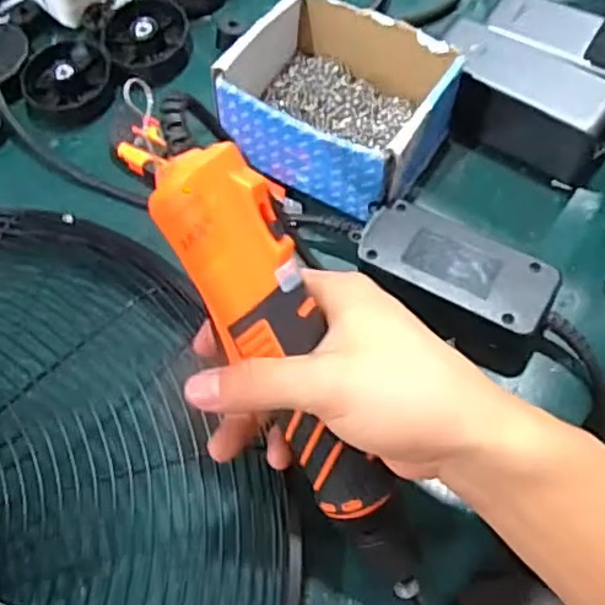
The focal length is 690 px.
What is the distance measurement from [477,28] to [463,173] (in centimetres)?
10.0

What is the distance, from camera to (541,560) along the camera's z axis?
31.6 centimetres

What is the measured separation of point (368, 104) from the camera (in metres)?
0.51

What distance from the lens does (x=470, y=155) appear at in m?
0.50

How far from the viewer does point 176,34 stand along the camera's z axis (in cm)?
55.3

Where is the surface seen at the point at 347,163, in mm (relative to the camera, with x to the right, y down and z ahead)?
(28, -85, 427)

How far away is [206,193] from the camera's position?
0.902ft

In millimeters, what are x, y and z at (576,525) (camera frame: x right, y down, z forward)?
(116, 95, 296)

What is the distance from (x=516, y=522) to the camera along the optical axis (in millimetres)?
304

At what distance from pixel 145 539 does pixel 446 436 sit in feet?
0.66

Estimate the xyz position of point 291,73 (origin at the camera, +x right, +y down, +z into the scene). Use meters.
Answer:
(-0.008, -0.168, 0.514)

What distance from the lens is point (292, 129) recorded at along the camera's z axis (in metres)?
0.43

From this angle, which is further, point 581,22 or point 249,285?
point 581,22

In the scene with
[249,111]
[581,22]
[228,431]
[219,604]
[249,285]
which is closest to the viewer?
[249,285]

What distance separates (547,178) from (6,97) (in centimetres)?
39.6

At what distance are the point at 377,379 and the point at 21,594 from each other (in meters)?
0.25

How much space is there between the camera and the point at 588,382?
422 millimetres

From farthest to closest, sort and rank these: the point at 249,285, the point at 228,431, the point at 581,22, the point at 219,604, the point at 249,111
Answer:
the point at 581,22
the point at 249,111
the point at 219,604
the point at 228,431
the point at 249,285

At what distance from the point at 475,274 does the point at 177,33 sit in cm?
31.2

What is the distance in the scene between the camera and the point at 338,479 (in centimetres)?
32.3

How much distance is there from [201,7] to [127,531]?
1.329 feet

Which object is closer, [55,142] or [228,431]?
[228,431]

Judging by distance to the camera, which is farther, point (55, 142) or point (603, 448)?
point (55, 142)
